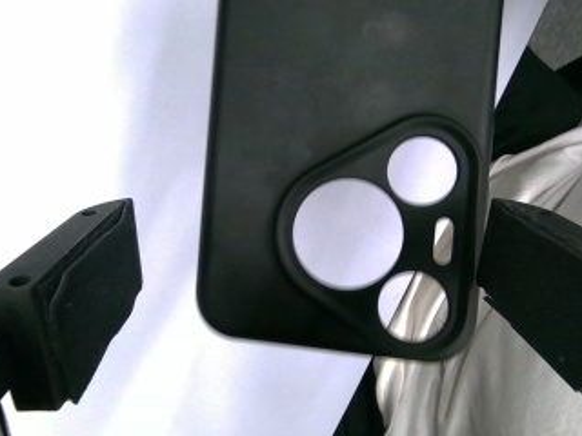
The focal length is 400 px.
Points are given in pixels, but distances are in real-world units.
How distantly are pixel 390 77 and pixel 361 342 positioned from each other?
0.069 m

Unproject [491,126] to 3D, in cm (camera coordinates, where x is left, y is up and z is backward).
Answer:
(-5.1, 2.3, -10.1)

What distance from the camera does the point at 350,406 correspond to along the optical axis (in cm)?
32.5

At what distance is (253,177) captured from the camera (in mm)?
105

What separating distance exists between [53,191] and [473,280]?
18.0cm

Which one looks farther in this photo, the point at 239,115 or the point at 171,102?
the point at 171,102

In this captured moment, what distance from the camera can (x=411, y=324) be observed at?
29.8 centimetres

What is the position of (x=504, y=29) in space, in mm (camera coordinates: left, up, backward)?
(-128, 113, -238)

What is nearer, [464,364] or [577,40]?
[464,364]

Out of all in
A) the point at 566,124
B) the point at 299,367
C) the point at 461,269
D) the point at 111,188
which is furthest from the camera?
the point at 566,124

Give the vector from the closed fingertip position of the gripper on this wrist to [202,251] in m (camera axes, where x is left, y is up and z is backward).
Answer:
(0.033, -0.007, 0.004)

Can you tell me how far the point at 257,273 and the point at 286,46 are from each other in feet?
0.199

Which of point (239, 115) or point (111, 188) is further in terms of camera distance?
point (111, 188)

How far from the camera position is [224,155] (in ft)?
0.348

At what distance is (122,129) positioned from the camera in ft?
0.616

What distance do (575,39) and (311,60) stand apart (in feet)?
4.043

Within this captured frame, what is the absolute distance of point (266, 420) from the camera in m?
0.218

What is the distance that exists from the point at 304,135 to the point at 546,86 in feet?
1.045

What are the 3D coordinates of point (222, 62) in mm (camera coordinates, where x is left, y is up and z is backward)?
(18, 42, -106)

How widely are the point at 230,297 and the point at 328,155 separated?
0.151 feet

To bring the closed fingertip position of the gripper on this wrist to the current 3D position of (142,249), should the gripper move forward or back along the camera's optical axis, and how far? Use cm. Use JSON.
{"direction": "forward", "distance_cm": 8.3}

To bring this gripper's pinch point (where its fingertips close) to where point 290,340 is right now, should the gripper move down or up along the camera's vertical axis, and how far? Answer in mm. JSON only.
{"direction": "down", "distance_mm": 31}

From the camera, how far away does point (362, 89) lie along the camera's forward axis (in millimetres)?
102

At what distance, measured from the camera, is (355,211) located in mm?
222

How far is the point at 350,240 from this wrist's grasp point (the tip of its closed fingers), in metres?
0.114

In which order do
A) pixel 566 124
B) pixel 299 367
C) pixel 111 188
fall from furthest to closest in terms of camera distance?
1. pixel 566 124
2. pixel 299 367
3. pixel 111 188

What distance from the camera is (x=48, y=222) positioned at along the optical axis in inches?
7.18
